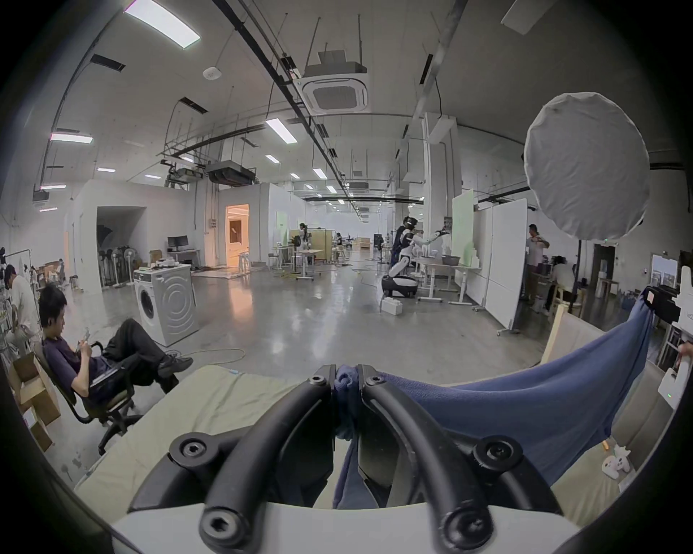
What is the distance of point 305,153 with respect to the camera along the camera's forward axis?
608.1 centimetres

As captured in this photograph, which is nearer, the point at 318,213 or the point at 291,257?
the point at 291,257

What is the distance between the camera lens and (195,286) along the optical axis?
167.63 inches

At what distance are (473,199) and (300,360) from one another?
12.221ft

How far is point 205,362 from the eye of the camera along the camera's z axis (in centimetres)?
158.6

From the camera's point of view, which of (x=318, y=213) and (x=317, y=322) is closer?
(x=317, y=322)

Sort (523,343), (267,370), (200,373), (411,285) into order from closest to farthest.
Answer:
1. (200,373)
2. (267,370)
3. (523,343)
4. (411,285)

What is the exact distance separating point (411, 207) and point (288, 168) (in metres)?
4.766

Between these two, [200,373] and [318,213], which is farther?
[318,213]

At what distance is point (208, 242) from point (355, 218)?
17.251 feet

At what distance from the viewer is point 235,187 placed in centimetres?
621.5

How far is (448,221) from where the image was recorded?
5.106 metres

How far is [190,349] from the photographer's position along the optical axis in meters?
1.732

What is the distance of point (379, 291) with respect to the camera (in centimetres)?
433.6

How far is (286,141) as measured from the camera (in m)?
3.927

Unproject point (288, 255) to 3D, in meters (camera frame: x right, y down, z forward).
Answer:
(-1.848, -0.705, 6.383)

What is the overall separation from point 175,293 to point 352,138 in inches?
263.28

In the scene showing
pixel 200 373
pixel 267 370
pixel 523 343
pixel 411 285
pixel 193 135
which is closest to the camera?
pixel 200 373

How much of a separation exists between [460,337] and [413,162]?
5973mm

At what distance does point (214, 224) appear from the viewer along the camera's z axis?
6.267 metres

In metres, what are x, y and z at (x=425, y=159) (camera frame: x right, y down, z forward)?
(2.406, -3.643, 5.340)

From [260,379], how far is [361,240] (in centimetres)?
647.1

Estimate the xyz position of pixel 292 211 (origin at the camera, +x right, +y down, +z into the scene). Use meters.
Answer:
(-2.065, -2.549, 7.455)
